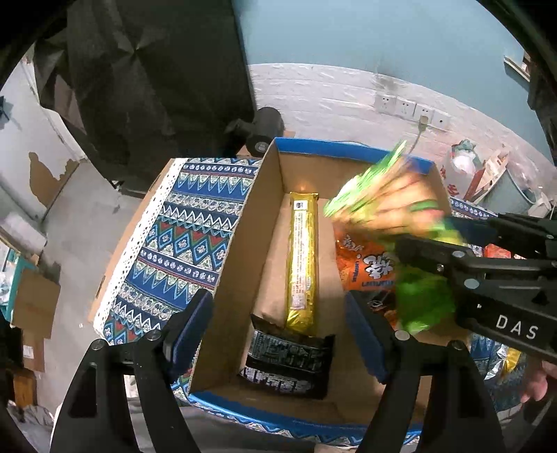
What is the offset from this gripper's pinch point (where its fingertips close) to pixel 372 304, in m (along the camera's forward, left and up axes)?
(0.053, -0.091, -0.031)

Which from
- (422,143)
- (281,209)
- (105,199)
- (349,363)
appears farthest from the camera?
(105,199)

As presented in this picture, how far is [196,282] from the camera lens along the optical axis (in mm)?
297

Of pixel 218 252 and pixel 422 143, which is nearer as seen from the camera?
pixel 218 252

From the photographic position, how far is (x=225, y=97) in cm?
59.6

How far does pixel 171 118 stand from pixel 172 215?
271 millimetres

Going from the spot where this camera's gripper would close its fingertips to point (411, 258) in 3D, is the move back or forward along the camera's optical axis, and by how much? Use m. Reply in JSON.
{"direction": "back", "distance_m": 0.020}

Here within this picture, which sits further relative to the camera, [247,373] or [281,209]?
[281,209]

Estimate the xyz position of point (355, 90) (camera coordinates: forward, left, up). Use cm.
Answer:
(63.4, -29.8, 54.6)

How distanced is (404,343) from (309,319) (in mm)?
166

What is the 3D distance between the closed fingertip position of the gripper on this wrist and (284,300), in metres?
0.140

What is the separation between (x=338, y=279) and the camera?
26.8 centimetres

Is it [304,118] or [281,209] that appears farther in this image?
[304,118]

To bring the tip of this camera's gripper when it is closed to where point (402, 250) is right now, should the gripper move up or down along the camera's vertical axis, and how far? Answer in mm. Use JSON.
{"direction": "up", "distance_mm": 25}

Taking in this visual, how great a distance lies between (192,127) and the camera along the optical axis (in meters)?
0.516

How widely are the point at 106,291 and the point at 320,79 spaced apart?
0.902m

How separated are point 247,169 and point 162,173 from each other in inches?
7.77

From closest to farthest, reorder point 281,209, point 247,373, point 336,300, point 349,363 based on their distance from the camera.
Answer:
point 247,373
point 349,363
point 336,300
point 281,209

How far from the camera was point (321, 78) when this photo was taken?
0.636 meters

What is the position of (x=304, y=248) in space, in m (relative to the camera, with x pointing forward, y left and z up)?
(0.264, -0.033, -0.017)

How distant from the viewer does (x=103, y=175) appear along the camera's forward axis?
2.603 feet

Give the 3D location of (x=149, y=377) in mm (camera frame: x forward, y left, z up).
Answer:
(48, 41, -46)

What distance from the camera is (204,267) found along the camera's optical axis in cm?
30.9

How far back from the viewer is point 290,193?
32.9 centimetres

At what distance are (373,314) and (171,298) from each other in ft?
0.944

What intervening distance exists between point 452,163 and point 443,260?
78.8 cm

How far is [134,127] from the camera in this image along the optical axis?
414 mm
